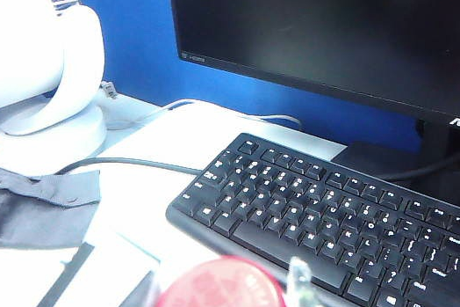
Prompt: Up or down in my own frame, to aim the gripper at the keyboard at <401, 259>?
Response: down

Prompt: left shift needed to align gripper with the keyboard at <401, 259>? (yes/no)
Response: No

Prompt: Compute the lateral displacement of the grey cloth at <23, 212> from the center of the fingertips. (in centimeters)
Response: left 23.8

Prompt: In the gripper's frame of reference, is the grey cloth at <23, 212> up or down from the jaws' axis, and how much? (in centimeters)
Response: down 21.2

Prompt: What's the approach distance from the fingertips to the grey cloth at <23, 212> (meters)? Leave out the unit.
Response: 0.230

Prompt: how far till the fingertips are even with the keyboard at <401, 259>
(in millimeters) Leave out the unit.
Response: 171

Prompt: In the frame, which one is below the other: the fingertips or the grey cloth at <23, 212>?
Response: The fingertips

